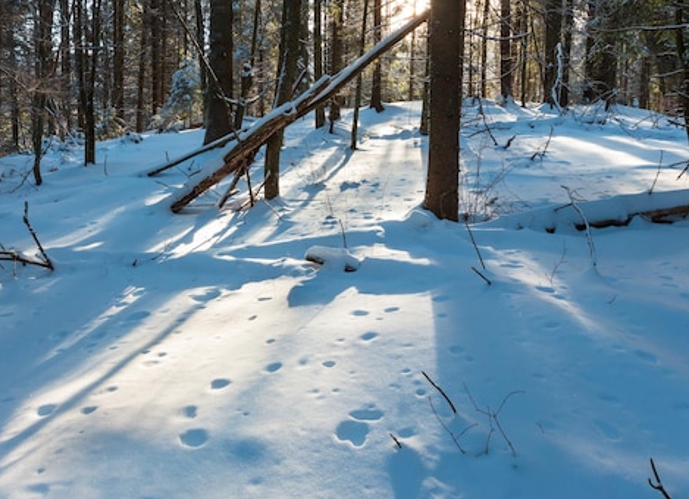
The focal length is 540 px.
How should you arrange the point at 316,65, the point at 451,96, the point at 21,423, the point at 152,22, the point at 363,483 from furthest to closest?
the point at 152,22, the point at 316,65, the point at 451,96, the point at 21,423, the point at 363,483

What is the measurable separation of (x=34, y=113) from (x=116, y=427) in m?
9.94

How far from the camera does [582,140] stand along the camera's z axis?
13460 mm

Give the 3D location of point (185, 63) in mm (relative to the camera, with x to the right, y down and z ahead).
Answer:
(-6787, -7937, 23001)

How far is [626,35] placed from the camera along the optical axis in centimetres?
869

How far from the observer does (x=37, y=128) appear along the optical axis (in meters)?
10.9

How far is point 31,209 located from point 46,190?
7.35 ft

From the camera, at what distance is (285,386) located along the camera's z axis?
9.99ft

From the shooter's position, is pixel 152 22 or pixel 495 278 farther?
pixel 152 22

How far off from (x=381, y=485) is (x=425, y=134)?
13.9 m

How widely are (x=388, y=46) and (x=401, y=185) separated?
12.5 ft

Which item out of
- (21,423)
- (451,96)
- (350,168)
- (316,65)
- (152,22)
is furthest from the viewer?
(152,22)

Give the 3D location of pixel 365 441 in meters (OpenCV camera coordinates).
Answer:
(0.10, 0.92, 2.55)

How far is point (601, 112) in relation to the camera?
16749 millimetres

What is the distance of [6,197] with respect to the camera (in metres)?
10.5

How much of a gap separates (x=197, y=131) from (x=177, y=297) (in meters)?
15.5

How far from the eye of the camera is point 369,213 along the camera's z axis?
25.1ft

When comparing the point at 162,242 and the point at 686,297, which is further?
the point at 162,242

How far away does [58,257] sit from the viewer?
569 centimetres

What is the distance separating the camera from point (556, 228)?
241 inches

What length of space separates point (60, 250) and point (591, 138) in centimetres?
1247

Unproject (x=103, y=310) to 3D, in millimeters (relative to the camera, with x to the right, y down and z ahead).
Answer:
(-2054, 520, 4538)

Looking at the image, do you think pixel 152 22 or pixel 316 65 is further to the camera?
pixel 152 22
